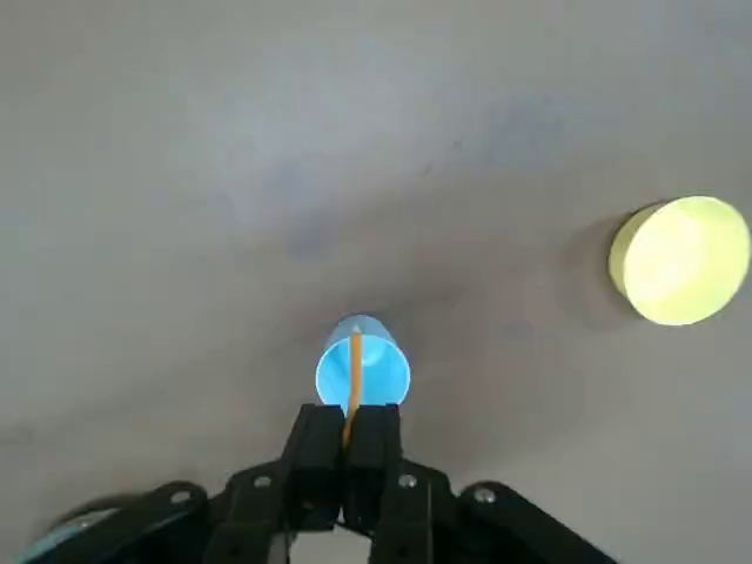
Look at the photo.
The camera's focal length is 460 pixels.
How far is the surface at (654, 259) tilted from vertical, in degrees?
89
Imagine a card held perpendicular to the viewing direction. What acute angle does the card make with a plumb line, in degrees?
76
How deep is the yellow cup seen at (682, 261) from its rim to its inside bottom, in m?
0.043
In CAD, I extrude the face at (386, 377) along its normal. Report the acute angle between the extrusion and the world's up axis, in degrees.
82
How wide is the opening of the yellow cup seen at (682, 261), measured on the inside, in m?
0.111
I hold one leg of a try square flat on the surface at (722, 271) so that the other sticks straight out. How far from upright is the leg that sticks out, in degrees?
69
